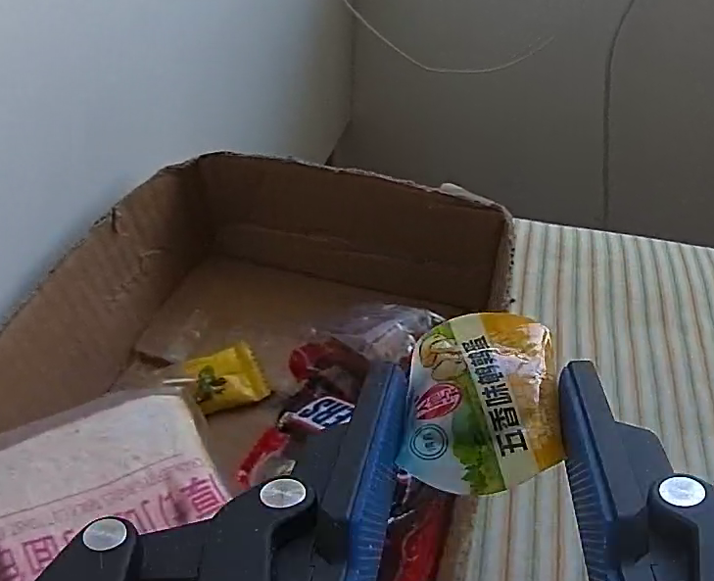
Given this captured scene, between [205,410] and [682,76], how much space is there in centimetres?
57.9

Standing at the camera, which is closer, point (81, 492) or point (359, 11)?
point (81, 492)

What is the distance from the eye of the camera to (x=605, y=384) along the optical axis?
0.252m

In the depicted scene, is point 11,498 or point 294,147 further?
point 294,147

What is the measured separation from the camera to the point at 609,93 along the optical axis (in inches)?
23.02

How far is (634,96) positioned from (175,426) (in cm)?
58.9

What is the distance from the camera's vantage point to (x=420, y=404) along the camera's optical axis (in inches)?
4.31

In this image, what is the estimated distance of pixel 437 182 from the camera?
0.719 m

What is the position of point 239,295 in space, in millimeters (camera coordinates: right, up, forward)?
(-58, -3, 292)

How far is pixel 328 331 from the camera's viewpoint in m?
0.220

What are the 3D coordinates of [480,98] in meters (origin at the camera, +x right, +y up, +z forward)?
(0.134, 0.213, 0.635)

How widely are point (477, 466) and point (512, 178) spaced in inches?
24.78

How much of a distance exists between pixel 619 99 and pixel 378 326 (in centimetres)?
50.7

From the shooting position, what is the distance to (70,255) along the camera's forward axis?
8.92 inches

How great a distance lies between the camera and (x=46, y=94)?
212mm

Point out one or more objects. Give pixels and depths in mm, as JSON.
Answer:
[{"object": "small yellow candy", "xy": [225, 377], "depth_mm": 245}, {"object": "yellow-green snack packet", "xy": [485, 404], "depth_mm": 103}, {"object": "bread bag", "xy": [88, 505], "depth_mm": 150}, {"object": "cardboard box", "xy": [338, 201], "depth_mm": 278}]

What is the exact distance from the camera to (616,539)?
0.068m
